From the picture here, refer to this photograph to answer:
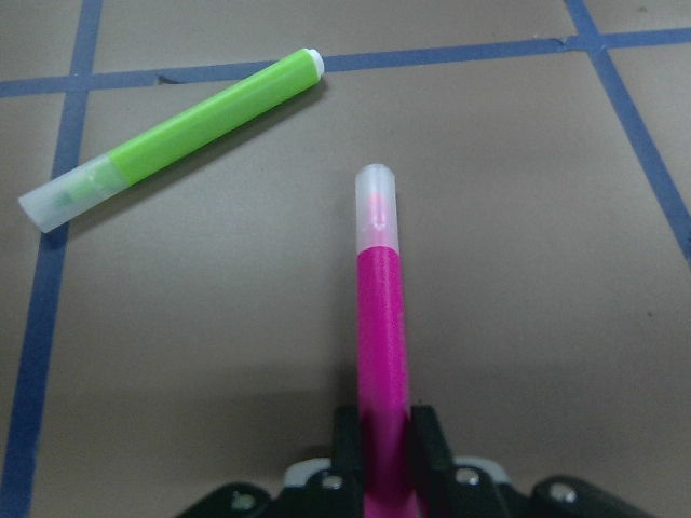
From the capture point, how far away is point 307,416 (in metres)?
0.161

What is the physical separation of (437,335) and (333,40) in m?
0.150

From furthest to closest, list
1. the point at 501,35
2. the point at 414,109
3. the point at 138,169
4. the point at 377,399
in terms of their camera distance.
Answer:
1. the point at 501,35
2. the point at 414,109
3. the point at 138,169
4. the point at 377,399

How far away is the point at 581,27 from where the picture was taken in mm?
242

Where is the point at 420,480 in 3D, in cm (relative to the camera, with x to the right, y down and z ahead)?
(1.7, 5.2, 11.7)

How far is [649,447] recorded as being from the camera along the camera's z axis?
0.513 ft

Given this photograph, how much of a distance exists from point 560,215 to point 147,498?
17.4 centimetres

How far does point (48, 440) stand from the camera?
0.517ft

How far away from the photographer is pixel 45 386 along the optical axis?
0.541 ft

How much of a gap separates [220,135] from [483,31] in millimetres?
135

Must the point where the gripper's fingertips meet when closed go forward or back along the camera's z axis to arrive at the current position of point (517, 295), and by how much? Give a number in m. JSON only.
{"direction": "forward", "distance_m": 0.019}

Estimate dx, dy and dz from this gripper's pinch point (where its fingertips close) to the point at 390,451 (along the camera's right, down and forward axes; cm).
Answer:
(0.0, -0.6, -2.6)

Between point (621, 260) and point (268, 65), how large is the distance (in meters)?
0.170

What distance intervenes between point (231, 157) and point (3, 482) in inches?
5.36

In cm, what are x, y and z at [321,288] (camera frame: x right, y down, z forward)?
(-1.0, 1.1, 18.1)

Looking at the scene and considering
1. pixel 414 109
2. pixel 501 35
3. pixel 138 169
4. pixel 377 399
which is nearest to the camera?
pixel 377 399

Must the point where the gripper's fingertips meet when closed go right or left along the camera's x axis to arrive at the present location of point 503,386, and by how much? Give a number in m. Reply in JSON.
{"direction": "right", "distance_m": 0.039}

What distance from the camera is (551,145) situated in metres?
0.210

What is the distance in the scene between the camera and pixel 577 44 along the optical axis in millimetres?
236

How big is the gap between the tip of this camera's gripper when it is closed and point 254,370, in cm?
4.8

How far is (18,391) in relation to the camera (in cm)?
16.4

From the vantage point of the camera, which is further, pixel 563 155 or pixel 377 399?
pixel 563 155

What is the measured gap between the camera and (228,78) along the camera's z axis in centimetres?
22.7

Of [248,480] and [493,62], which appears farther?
[493,62]

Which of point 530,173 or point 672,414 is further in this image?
point 530,173

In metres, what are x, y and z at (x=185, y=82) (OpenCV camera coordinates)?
(-0.073, -0.080, 0.226)
